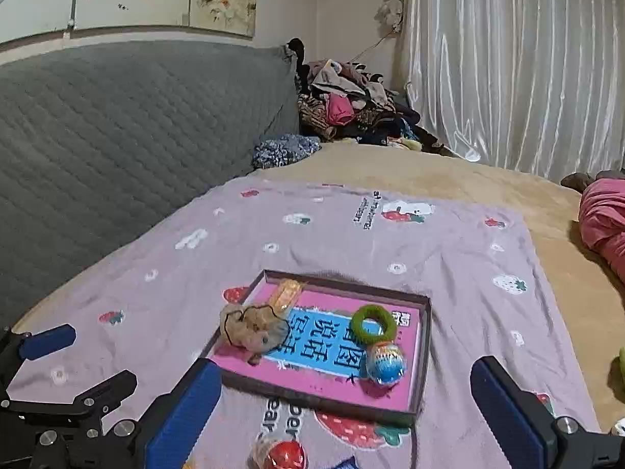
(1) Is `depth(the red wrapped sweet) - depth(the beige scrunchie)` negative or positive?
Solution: negative
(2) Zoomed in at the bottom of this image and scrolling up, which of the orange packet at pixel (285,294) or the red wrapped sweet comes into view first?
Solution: the red wrapped sweet
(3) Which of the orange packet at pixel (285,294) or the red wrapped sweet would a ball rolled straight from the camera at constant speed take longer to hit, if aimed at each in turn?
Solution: the orange packet
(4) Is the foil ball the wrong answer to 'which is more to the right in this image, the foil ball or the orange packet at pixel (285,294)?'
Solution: no
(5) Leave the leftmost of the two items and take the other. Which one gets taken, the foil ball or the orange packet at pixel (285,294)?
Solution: the foil ball
